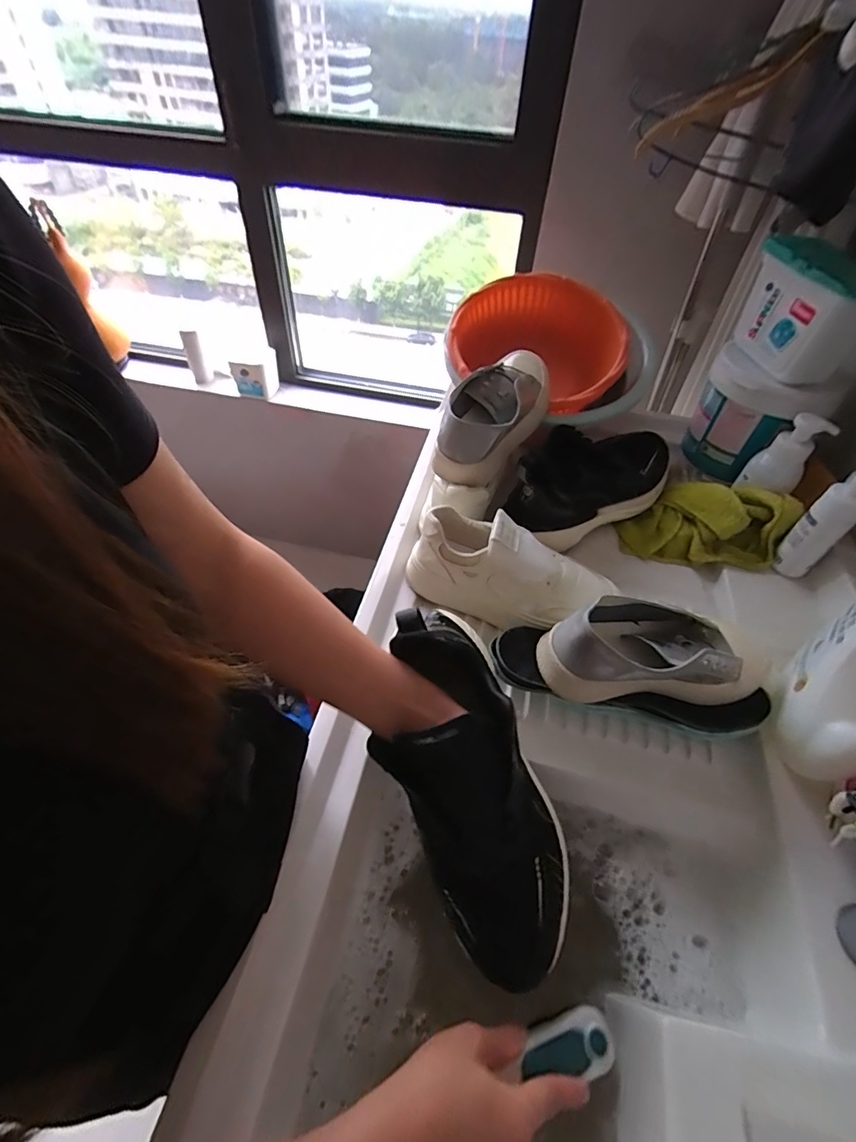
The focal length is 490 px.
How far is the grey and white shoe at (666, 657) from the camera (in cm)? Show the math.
Edges: (535, 659), (768, 664)
Real size across the view ≈ 23.6 cm
Size in the image = √((768 - 535)² + (664 - 659)²) = 233 px
Depth = focal length · real size / size in the image = 490 · 23.6 / 233 = 49.6 cm
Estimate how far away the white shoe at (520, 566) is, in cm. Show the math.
Edges: (419, 519), (615, 594)
Real size across the view ≈ 24.7 cm
Size in the image = √((615 - 419)² + (594 - 519)²) = 210 px
Depth = focal length · real size / size in the image = 490 · 24.7 / 210 = 57.6 cm
